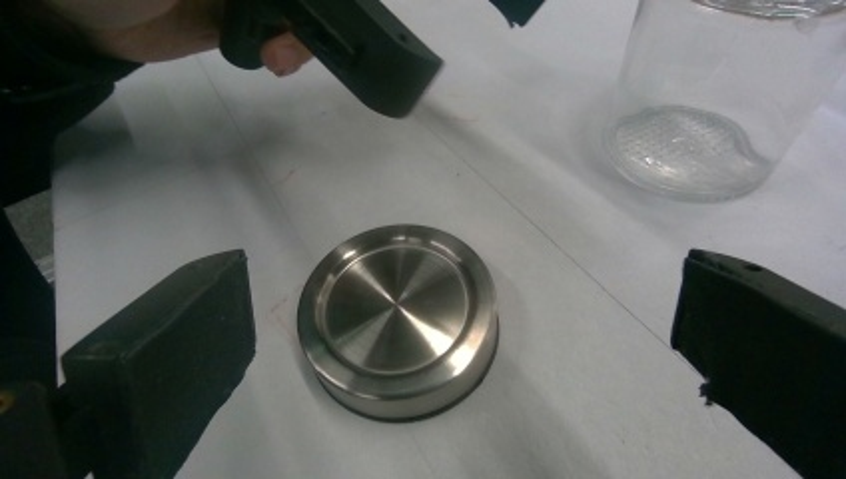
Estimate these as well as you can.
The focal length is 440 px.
the lid at (400, 312) measured width (cm) = 6.9
the lid at (400, 312) camera distance (cm) = 15.3
the jar at (721, 102) observed depth (cm) = 17.4
